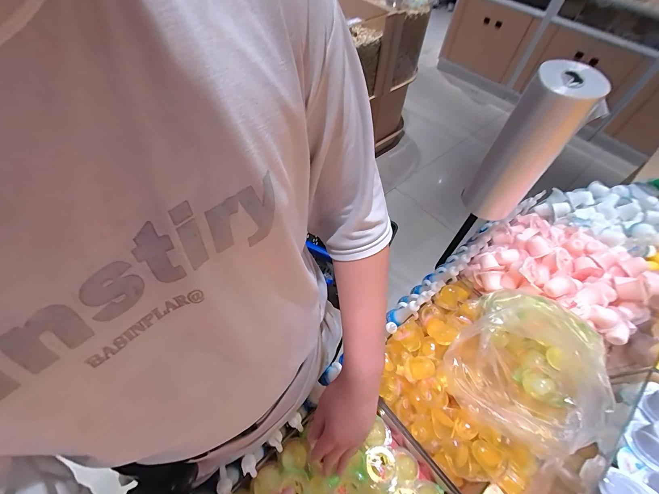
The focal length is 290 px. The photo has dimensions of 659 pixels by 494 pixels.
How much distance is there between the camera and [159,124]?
152mm

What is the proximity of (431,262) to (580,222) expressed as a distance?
1290 millimetres

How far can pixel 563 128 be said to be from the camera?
42.7cm

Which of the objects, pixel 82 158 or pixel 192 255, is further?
pixel 192 255

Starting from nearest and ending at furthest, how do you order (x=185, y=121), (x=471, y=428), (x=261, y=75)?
(x=185, y=121) → (x=261, y=75) → (x=471, y=428)

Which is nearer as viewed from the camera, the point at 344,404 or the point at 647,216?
the point at 344,404

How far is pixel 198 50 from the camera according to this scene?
0.16 meters

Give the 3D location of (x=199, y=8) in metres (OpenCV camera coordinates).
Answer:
(-0.071, -0.129, 0.157)

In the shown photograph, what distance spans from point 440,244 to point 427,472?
61.40 inches

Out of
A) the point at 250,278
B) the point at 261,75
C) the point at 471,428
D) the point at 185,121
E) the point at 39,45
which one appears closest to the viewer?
the point at 39,45

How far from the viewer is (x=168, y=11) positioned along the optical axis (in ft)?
0.48

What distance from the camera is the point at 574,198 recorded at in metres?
0.76

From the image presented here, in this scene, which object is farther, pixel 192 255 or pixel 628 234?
pixel 628 234

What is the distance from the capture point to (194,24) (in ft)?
0.51

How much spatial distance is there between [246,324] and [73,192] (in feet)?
0.51

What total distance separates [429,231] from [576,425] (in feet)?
5.75

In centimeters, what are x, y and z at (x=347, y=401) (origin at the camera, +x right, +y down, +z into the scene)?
(2.5, 21.2, 39.7)

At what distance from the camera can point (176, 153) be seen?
161mm

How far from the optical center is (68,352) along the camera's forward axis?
0.17m

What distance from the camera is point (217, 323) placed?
0.23 m

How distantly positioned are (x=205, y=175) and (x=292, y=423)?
16.94 inches

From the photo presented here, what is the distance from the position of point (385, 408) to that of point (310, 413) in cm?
14.1

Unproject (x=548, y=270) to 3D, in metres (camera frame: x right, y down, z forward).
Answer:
(0.443, 0.047, 0.585)
